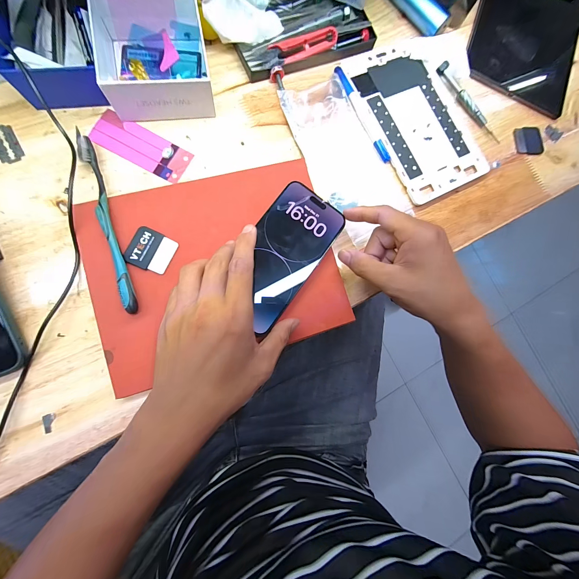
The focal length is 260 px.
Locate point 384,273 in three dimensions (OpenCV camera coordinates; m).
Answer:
(0.088, -0.015, 0.235)

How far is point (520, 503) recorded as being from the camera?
230 millimetres

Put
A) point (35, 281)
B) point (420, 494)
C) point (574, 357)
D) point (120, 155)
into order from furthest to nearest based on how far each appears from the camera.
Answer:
point (574, 357) → point (420, 494) → point (120, 155) → point (35, 281)

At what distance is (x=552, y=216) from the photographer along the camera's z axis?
122.2cm

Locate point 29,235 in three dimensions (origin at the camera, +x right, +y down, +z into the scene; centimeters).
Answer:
(-25.7, -5.3, 25.2)

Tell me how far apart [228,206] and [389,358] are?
3.156 ft

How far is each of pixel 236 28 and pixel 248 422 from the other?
1.772 feet

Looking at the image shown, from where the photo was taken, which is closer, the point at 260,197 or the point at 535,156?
the point at 260,197

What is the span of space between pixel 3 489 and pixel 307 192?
0.392 metres

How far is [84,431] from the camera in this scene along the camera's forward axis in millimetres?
236

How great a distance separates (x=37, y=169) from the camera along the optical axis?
258 mm

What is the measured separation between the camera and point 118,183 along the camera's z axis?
10.65 inches

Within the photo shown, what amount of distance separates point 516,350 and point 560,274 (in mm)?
522

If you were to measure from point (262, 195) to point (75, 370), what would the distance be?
0.256 meters

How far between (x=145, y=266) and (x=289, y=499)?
0.981 ft

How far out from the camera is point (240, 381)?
194mm

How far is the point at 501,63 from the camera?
351mm

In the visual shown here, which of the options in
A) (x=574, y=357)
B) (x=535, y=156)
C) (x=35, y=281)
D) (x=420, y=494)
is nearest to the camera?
(x=35, y=281)

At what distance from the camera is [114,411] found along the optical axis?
24.1 cm

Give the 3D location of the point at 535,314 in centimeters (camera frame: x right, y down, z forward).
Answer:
(136.4, 13.9, 141.8)

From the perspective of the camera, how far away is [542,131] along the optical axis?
351mm

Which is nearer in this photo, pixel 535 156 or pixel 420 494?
pixel 535 156

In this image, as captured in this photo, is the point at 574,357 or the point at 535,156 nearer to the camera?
the point at 535,156
